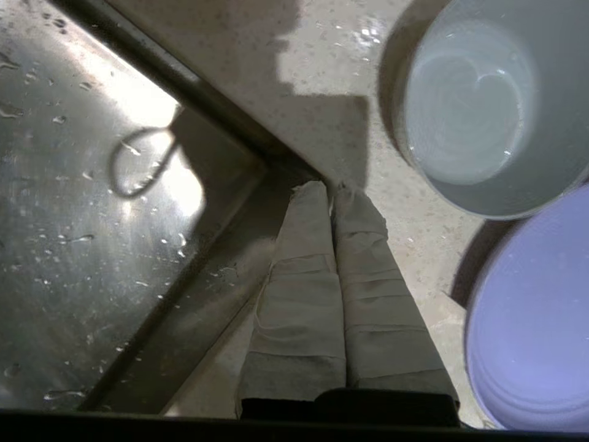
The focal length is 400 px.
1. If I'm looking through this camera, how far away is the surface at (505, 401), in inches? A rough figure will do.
Somewhere near 12 inches.
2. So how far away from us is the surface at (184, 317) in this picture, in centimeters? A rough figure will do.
It's roughly 46 centimeters from the lens.
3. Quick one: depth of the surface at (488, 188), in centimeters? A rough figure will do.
It's 25 centimeters away.
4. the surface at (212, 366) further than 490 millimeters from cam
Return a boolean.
False
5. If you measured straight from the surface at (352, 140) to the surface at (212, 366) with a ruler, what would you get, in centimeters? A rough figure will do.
Looks like 17 centimeters.
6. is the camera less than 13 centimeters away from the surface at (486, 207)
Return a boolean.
False
